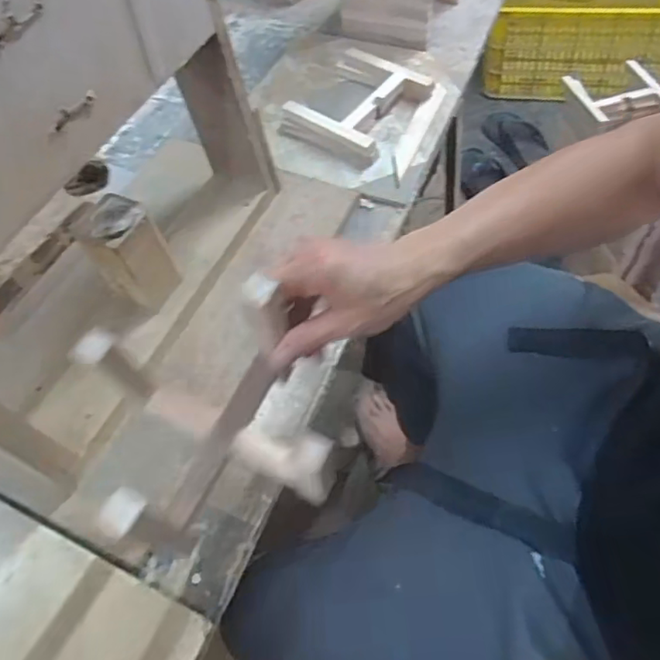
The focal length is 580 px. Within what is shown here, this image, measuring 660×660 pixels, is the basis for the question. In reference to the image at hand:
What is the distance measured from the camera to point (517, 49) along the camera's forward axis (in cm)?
150.3

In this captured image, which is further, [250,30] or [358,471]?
[358,471]

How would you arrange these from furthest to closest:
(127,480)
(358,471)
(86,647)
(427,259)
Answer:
(358,471) > (127,480) > (86,647) > (427,259)

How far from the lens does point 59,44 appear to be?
386 millimetres

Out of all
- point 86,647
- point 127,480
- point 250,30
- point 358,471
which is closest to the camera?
point 86,647

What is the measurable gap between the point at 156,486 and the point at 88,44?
0.386 m

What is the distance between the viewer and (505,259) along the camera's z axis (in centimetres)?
47.6

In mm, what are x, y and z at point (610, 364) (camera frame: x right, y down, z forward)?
(284, 33, 586)

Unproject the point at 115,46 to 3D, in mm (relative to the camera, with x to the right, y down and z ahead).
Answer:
(-166, -219, 426)

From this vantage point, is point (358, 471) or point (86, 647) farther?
point (358, 471)

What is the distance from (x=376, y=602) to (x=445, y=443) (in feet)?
0.502

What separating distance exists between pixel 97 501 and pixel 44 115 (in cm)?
35.3

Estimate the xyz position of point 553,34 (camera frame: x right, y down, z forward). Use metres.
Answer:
(0.614, -0.807, 1.461)

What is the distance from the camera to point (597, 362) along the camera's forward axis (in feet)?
1.937

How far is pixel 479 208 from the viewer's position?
46.2cm

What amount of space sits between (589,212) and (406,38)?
0.560 metres

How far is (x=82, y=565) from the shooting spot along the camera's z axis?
0.551 metres

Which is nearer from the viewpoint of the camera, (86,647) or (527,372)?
(86,647)

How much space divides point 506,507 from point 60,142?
1.592 feet

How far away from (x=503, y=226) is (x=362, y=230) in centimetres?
27.5

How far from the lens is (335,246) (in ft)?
1.435

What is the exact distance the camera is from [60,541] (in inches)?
21.97

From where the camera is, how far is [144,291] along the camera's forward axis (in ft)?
1.954
